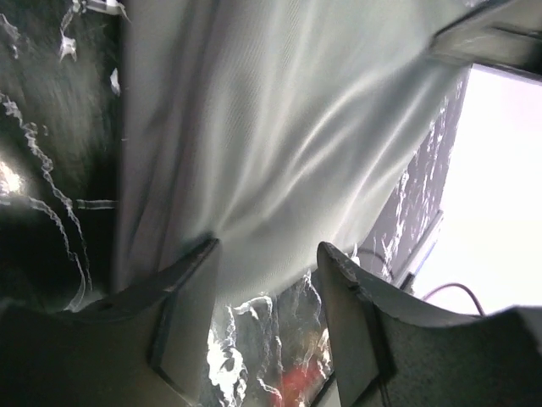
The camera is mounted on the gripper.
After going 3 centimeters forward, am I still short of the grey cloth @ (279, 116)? Yes.
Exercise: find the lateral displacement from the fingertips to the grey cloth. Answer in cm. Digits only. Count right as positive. 0.5
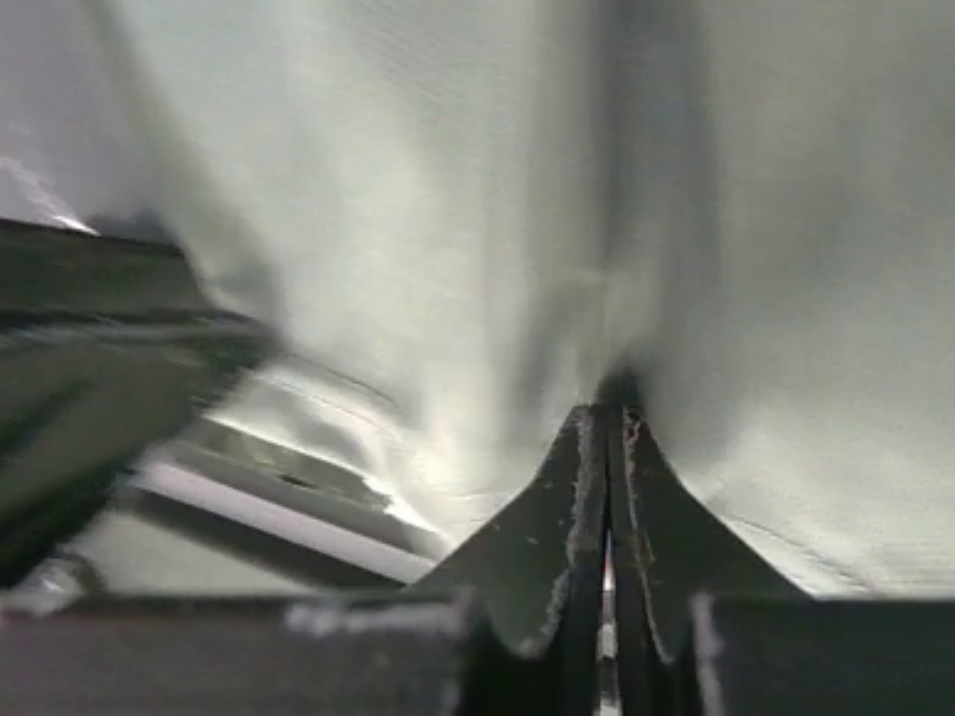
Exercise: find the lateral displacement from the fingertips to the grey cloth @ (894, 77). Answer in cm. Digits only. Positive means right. 3.5
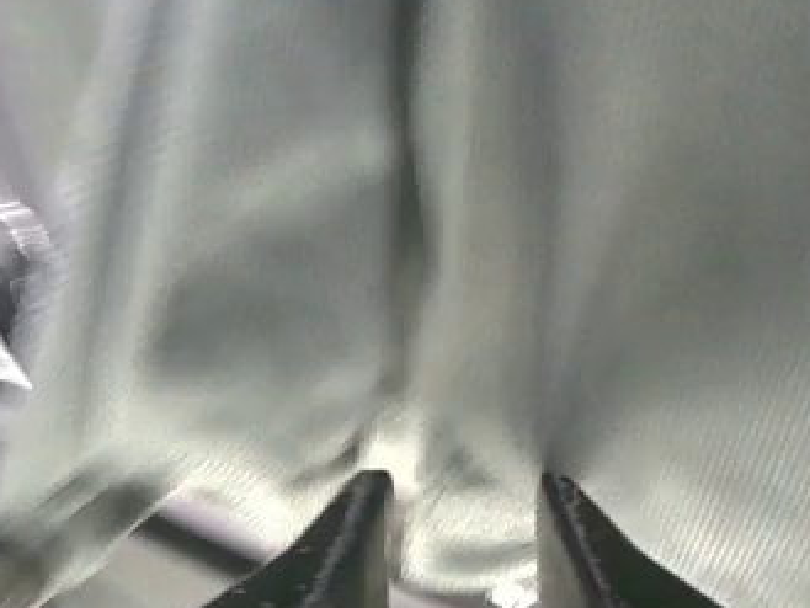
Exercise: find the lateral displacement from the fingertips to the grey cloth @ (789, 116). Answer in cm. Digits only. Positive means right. 4.0
